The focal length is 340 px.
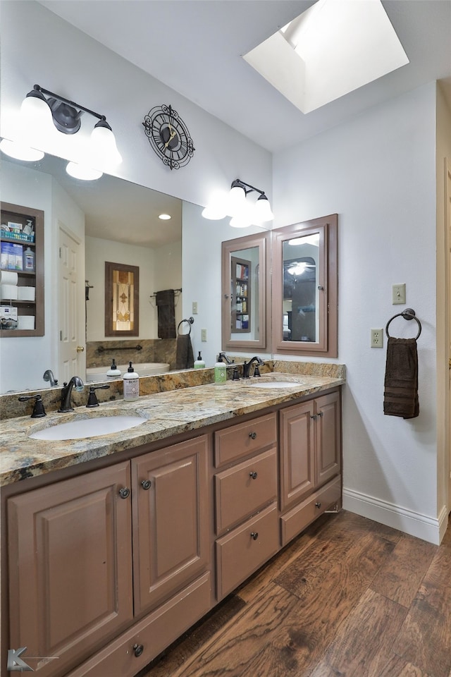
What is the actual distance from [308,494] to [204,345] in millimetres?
1037

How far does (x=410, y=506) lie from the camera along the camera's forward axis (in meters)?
1.90

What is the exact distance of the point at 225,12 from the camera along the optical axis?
4.55 feet

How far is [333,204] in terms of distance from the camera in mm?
2209

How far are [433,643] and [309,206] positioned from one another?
233 centimetres

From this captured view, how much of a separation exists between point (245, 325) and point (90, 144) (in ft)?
4.56

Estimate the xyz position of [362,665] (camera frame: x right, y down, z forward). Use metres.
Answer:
(0.47, 1.13, 1.16)

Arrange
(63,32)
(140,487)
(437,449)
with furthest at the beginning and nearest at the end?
1. (437,449)
2. (63,32)
3. (140,487)

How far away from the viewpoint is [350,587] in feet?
4.94

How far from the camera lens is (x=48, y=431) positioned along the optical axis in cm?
122

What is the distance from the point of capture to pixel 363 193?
2.06 metres

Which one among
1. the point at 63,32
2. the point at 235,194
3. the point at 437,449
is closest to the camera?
the point at 63,32

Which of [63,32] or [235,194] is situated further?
[235,194]

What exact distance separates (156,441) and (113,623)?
0.53m

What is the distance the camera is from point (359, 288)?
6.85 ft

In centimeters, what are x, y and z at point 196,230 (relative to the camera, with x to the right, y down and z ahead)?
(-17, -65, 202)

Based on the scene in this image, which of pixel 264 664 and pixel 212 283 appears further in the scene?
pixel 212 283

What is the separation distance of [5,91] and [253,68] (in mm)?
1144

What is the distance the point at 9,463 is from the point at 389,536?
6.45 feet

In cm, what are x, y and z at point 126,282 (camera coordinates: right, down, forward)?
(-49, -28, 166)

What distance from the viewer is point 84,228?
5.07ft

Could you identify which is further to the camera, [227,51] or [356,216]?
[356,216]

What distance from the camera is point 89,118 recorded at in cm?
148
